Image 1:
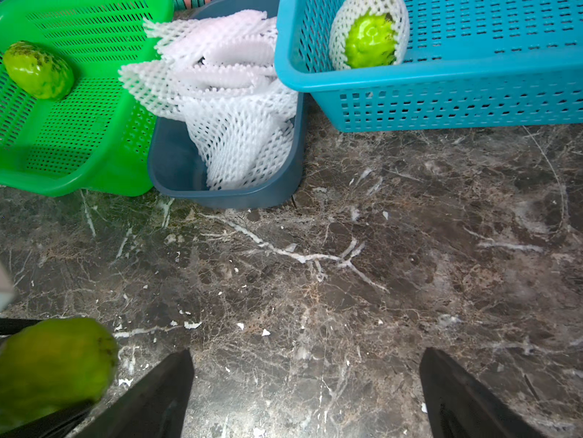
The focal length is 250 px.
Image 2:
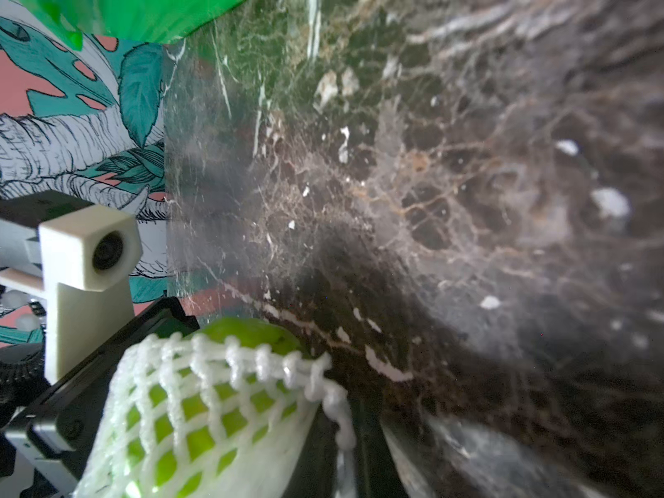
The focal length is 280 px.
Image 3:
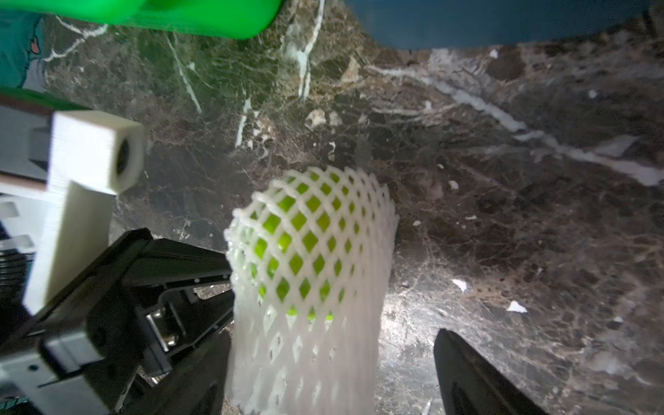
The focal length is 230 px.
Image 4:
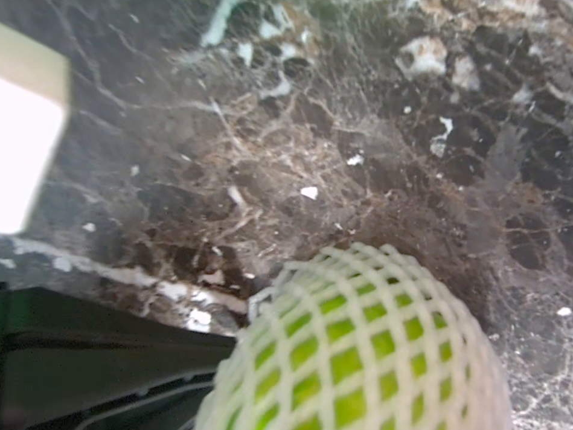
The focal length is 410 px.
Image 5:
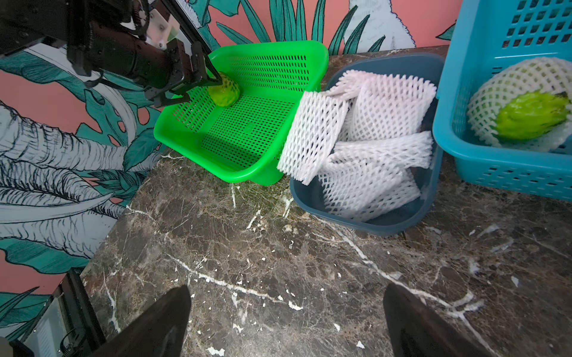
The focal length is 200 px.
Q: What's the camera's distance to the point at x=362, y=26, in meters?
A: 0.400
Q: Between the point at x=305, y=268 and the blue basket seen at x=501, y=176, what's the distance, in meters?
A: 0.237
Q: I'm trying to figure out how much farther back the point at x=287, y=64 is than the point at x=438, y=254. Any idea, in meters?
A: 0.159
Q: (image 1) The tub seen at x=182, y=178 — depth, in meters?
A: 0.288
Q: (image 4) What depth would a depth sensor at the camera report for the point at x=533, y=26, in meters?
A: 0.125
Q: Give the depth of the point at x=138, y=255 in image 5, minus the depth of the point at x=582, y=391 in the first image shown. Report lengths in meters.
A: 0.277
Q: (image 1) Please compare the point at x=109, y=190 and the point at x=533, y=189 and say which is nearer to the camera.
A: point at x=533, y=189
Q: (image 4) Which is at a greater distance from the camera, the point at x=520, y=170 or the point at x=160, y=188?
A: point at x=160, y=188
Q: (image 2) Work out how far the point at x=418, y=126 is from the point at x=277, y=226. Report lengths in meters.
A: 0.096
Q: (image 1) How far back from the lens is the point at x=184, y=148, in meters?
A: 0.297
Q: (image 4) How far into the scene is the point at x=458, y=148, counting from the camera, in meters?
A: 0.136
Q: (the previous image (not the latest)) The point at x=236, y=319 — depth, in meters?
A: 0.167
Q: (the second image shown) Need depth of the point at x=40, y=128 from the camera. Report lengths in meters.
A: 0.448
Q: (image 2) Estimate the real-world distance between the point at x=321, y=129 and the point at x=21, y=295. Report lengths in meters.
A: 0.153
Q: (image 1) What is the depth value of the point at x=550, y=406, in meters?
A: 0.171
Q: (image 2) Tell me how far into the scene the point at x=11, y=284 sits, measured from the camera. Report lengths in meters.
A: 0.126
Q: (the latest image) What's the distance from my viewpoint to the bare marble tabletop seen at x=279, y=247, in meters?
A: 0.315
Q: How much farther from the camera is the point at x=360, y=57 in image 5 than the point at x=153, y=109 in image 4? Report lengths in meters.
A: 0.247
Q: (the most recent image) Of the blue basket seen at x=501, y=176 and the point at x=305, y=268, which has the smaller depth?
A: blue basket seen at x=501, y=176
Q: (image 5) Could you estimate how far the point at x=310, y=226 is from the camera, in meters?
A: 0.308
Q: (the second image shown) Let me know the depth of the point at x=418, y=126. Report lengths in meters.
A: 0.081
